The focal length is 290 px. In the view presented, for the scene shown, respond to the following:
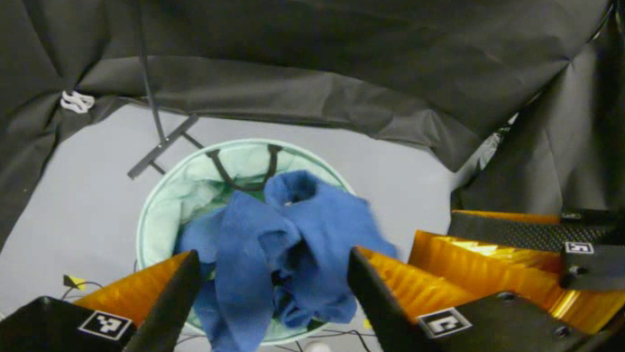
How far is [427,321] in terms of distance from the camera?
3.27 inches

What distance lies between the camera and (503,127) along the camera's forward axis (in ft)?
2.967

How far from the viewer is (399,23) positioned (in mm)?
576

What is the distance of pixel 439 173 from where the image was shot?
1040 millimetres

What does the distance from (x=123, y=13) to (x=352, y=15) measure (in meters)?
0.561

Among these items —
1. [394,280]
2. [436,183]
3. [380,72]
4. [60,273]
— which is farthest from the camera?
[436,183]

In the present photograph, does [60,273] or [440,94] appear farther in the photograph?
[440,94]

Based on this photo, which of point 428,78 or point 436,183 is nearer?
point 428,78

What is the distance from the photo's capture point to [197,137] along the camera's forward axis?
78.7 centimetres

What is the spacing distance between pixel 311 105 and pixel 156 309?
77.2 centimetres

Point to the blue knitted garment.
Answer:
[279, 248]

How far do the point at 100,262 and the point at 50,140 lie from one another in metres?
0.444

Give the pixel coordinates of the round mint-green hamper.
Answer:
(157, 208)

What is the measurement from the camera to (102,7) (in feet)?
1.434

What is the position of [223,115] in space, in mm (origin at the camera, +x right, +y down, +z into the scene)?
(-267, -201, 817)

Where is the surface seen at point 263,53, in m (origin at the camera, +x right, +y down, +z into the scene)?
(-0.118, -0.347, 0.656)

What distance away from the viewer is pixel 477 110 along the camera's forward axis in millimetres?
845

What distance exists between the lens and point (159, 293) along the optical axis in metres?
0.106

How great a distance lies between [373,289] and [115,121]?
861 mm
